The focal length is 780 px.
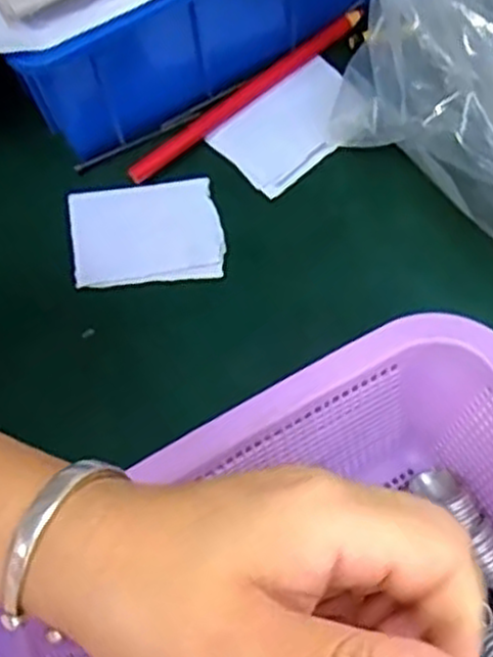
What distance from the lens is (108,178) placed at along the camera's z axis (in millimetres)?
441

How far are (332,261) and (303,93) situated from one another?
104mm

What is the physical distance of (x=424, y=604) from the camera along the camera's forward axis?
19.1 centimetres

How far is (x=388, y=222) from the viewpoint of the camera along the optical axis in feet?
1.360

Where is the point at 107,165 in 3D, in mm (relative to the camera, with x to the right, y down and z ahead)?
(-73, -86, 443)

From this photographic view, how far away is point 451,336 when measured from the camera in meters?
0.302

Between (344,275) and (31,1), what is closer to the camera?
(31,1)

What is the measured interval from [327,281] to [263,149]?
0.277 feet

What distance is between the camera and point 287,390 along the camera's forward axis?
0.979 feet

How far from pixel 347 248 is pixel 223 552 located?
258mm

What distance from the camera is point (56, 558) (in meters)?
0.190

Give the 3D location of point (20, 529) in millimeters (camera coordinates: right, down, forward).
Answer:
(-57, 52, 199)

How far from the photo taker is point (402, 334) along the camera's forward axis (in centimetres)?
30.4

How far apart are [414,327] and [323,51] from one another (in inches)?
8.63

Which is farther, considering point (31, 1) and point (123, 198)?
point (123, 198)

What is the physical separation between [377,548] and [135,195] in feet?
0.951

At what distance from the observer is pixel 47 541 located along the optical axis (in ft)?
0.635

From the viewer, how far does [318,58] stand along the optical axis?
45.9 centimetres

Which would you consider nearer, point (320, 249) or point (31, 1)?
point (31, 1)

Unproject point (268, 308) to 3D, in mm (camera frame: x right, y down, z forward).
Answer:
(12, -9, 405)

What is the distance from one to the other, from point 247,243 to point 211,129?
0.226ft
